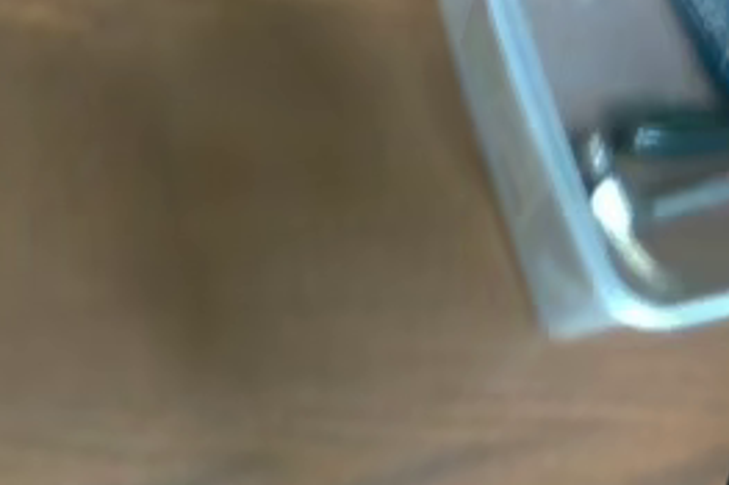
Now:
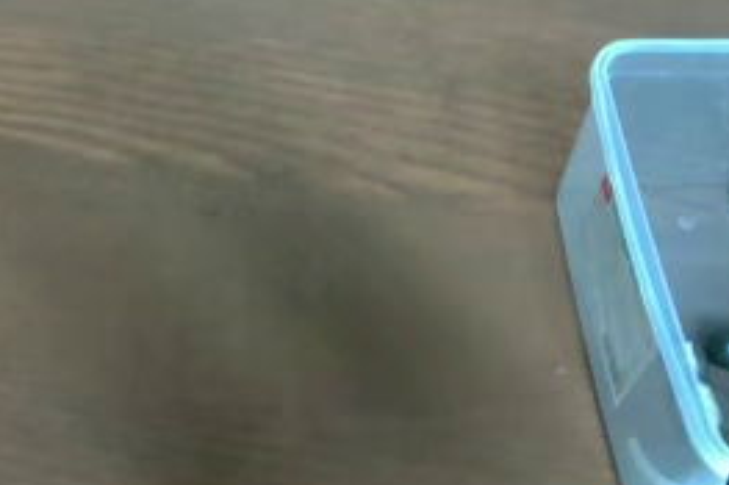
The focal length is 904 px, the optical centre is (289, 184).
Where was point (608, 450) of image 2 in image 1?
[515, 269]
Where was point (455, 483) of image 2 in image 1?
[359, 334]
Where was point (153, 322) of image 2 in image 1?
[5, 217]
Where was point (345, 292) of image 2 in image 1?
[213, 143]
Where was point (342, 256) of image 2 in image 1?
[205, 101]
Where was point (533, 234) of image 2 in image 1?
[416, 36]
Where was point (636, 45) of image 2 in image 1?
out of view
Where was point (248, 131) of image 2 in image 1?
out of view
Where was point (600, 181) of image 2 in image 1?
out of view
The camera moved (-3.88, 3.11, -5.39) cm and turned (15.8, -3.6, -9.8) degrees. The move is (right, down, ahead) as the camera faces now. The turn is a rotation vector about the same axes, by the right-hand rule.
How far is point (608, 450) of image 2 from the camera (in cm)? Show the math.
Same point in image 1: (515, 269)
Lens distortion: small
Corrected for the turn = (515, 269) rotated by (-15.8, 3.6, 9.8) degrees = (554, 585)
Disparity in y = 585 - 450 = 135 px
Pixels from centre = 585 - 184 = 401 px
Depth = (focal length * move down - pixels from centre * move ahead) / disparity = (904 * 3.11 - 401 * (-5.39)) / 135 = (2811.44 - (-2161.39)) / 135 = 4972.83 / 135 = 36.8 cm
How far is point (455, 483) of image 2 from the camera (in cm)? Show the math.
Same point in image 1: (359, 334)
Lens distortion: small
Corrected for the turn = (359, 334) rotated by (-15.8, 3.6, 9.8) degrees = (374, 627)
Disparity in y = 627 - 483 = 144 px
Pixels from centre = 627 - 184 = 443 px
Depth = (focal length * move down - pixels from centre * move ahead) / disparity = (904 * 3.11 - 443 * (-5.39)) / 144 = (2811.44 - (-2387.77)) / 144 = 5199.21 / 144 = 36.1 cm
